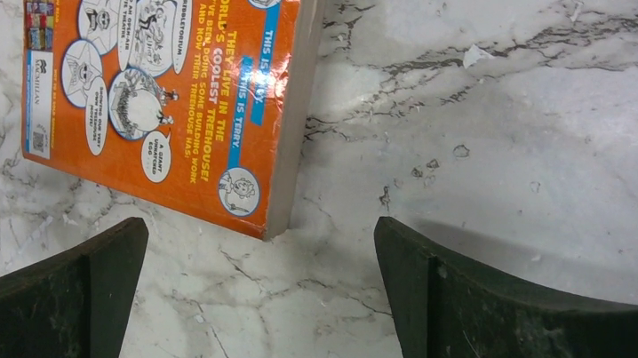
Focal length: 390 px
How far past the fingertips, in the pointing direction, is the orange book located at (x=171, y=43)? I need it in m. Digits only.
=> 0.089
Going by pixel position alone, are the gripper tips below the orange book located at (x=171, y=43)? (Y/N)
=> Y
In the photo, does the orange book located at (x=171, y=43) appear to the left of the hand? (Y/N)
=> Y
